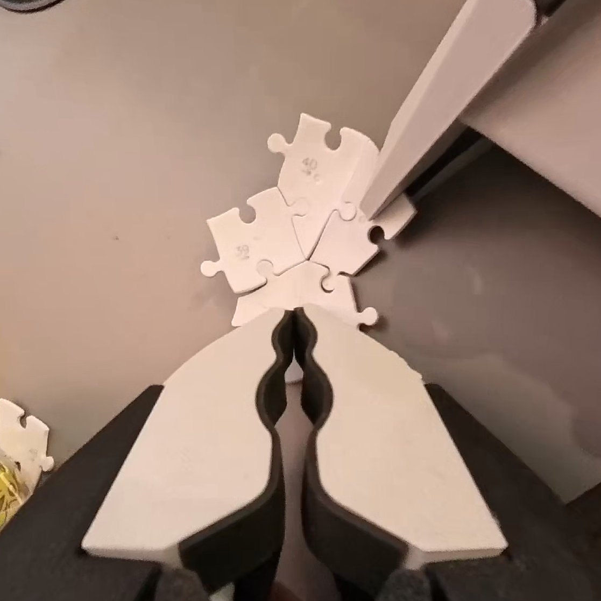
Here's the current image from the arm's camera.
Input: Let me check the distance from point <11, 446> to the grey table at <171, 66>. Spell it out.
Output: seventeen centimetres
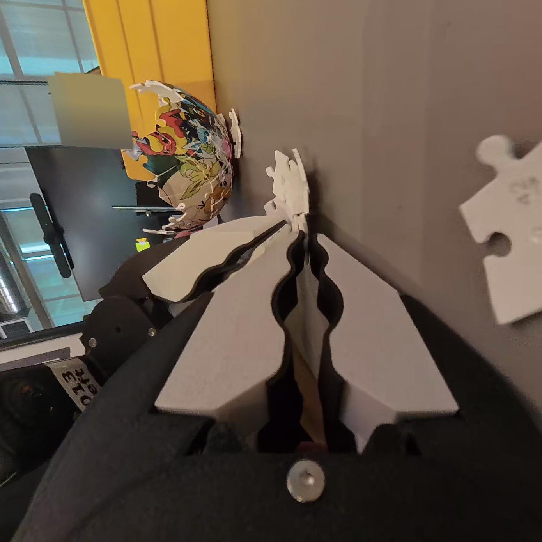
Input: Let me check the distance from point <529, 473> to the part-built colourful puzzle ball at <190, 158>. Spell it out.
Output: twenty-six centimetres
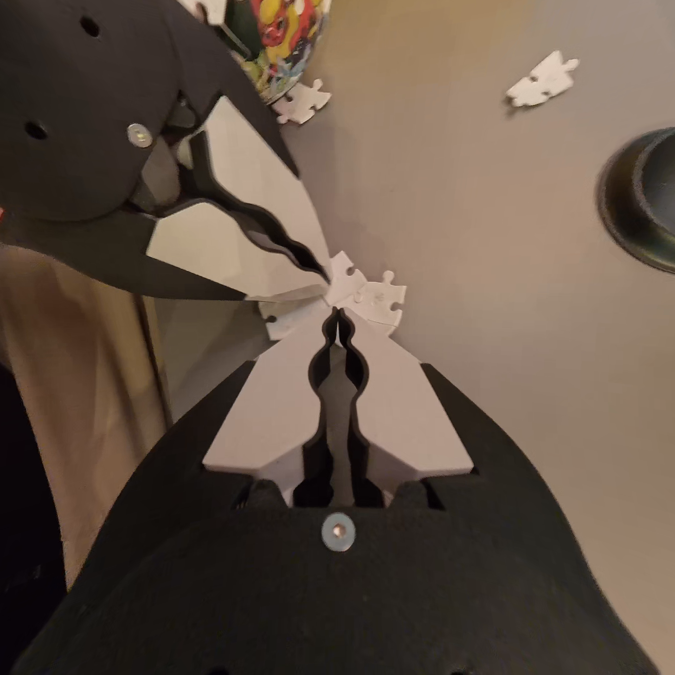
Input: Let me check the distance from point <376, 29> to the partly built colourful puzzle ball at <288, 40>. Spell it out.
Output: eleven centimetres
